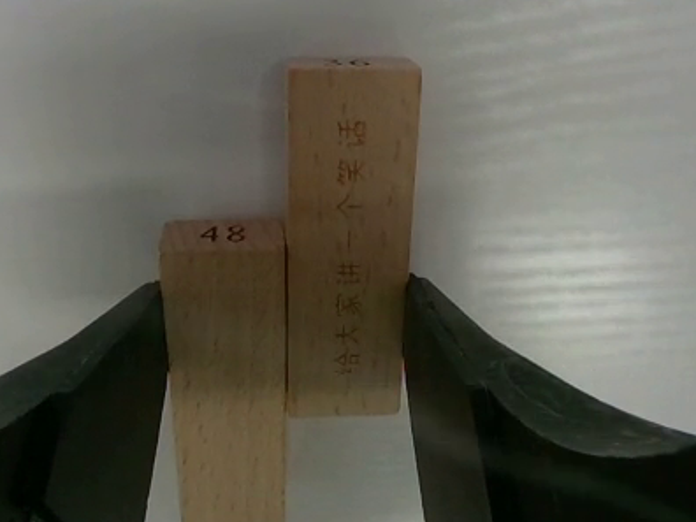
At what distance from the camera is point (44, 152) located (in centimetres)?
14.5

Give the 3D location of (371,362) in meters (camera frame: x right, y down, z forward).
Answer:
(0.005, 0.021, 0.148)

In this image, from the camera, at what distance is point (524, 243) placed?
0.153m

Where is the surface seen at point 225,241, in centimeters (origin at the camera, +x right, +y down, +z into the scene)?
(-2.4, -0.4, 13.8)

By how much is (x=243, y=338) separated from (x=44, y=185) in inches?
2.21

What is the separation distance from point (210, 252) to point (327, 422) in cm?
6.1

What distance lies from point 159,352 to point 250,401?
0.024 m

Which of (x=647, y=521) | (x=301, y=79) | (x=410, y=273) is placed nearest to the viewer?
(x=647, y=521)

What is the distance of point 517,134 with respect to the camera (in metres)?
0.143

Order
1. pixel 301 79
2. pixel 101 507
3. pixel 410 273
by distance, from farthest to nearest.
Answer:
pixel 410 273
pixel 301 79
pixel 101 507

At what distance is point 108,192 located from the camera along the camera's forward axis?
149mm

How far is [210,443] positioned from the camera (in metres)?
0.151

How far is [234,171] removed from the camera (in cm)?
14.7

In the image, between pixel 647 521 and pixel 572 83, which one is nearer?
pixel 647 521

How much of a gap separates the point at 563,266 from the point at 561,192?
17 mm

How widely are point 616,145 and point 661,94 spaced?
0.043 feet

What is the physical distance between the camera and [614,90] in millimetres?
139

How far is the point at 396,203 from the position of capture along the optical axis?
0.134 meters

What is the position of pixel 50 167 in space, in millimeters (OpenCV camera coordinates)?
(-65, -20, 147)

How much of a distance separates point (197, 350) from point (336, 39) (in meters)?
0.069

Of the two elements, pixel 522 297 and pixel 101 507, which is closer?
pixel 101 507

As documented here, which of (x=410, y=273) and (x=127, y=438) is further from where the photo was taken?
(x=410, y=273)

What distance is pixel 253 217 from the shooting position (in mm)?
151
